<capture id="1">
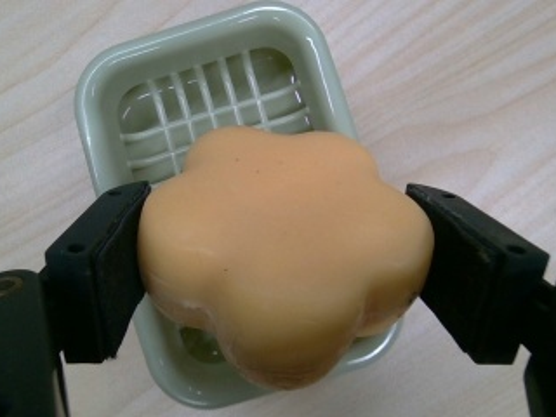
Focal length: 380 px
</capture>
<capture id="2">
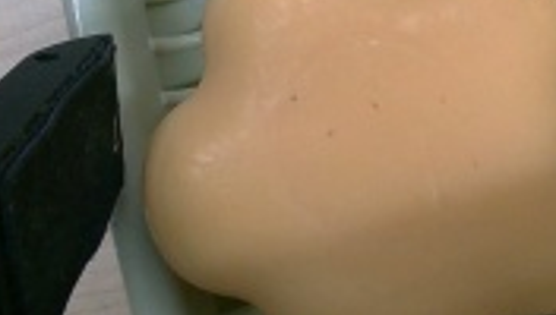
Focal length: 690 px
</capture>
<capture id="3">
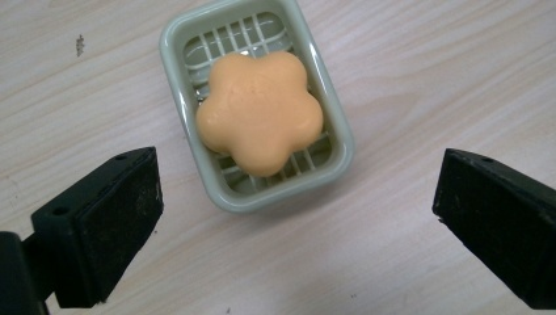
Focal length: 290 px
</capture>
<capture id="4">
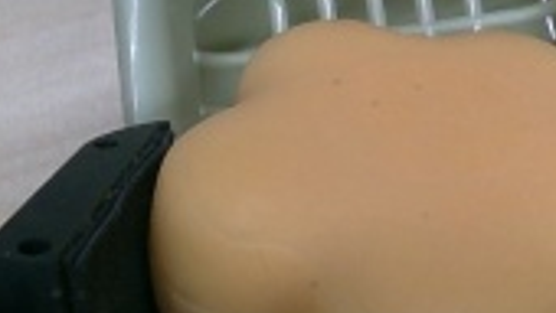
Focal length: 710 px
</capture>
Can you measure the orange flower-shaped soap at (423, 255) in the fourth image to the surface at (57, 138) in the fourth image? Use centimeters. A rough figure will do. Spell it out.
ten centimetres
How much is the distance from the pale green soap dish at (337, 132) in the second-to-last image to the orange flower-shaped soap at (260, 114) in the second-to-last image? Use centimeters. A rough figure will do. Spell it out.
four centimetres
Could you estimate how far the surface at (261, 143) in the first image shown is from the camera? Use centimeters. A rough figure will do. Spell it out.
nine centimetres
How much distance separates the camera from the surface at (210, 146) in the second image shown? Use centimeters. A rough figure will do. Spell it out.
eight centimetres
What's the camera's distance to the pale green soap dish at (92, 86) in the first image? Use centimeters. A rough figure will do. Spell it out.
twelve centimetres
